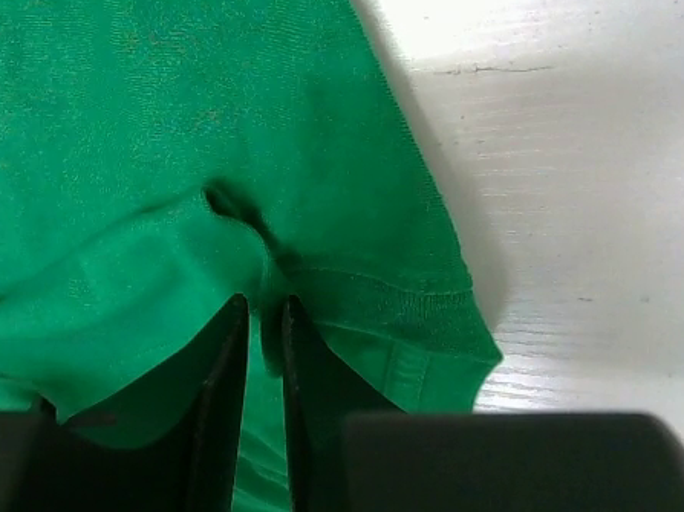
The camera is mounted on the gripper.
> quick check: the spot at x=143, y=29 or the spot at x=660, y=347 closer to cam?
the spot at x=143, y=29
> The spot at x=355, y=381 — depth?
9.3 cm
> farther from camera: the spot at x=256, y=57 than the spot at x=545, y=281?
no
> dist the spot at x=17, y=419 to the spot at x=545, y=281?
12.3 cm
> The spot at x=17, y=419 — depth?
3.3 cm
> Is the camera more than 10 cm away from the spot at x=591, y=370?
yes
